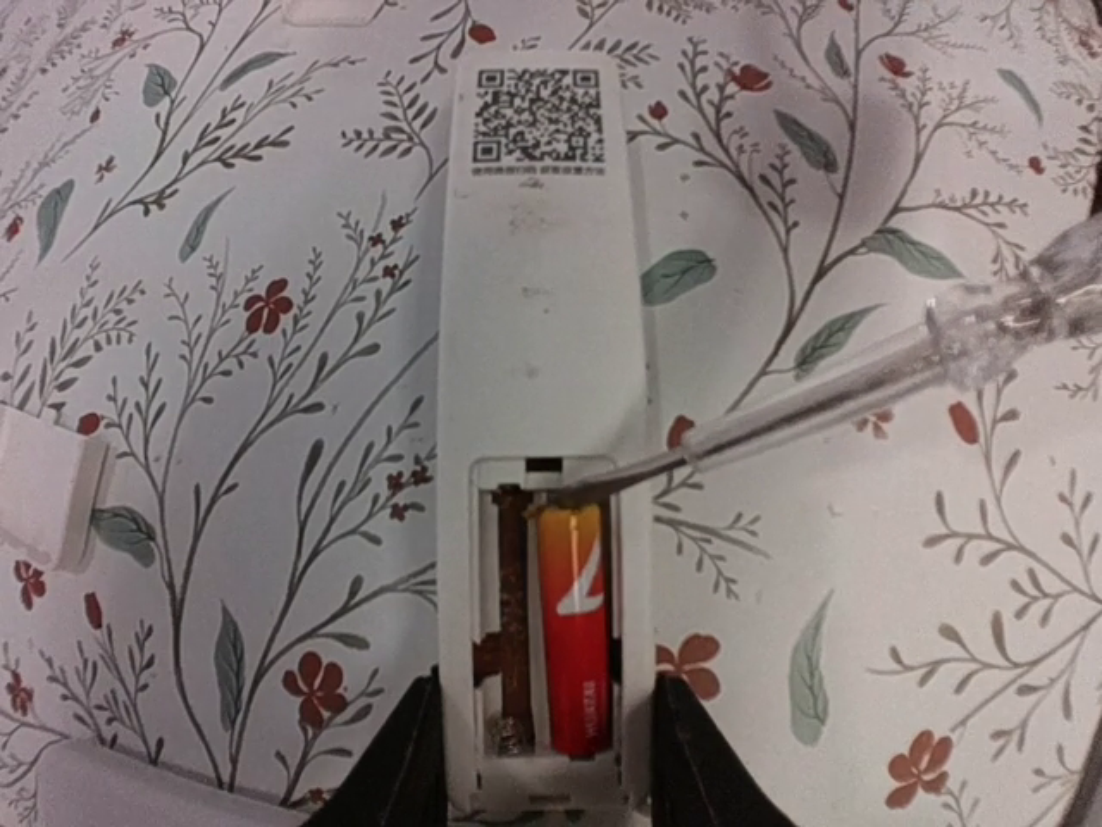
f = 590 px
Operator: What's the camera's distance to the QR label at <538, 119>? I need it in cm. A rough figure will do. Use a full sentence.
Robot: From the viewpoint of this photo, the QR label at <538, 119> is 11 centimeters away.
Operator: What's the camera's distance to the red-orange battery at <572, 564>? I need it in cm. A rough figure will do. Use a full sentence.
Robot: From the viewpoint of this photo, the red-orange battery at <572, 564> is 9 centimeters away.
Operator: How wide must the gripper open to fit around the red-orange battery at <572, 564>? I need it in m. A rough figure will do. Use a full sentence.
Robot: Side to side, the width of the red-orange battery at <572, 564> is about 0.01 meters.
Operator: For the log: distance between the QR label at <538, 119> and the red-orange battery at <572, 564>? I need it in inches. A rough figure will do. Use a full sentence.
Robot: The actual distance between the QR label at <538, 119> and the red-orange battery at <572, 564> is close to 3 inches.
